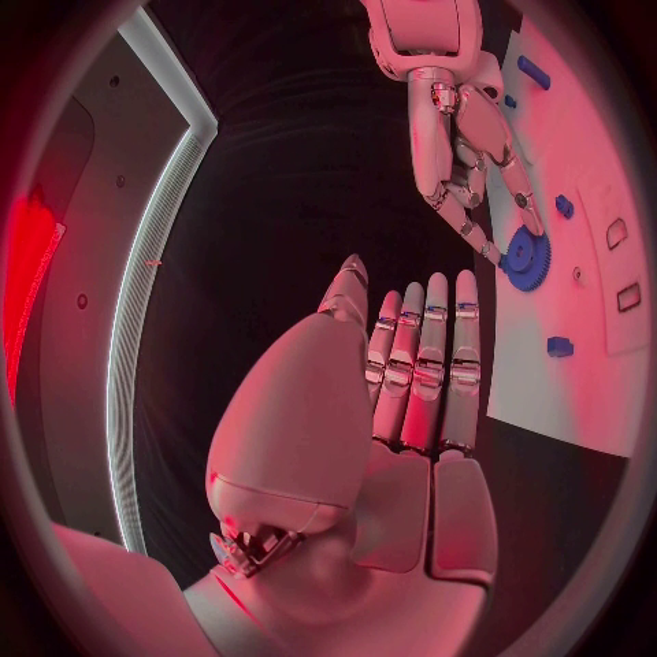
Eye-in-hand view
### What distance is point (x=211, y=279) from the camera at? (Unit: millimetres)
750

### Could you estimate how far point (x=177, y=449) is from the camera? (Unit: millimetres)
651

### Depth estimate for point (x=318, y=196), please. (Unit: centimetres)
69.9

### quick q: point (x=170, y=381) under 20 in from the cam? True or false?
false

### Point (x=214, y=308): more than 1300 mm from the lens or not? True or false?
false

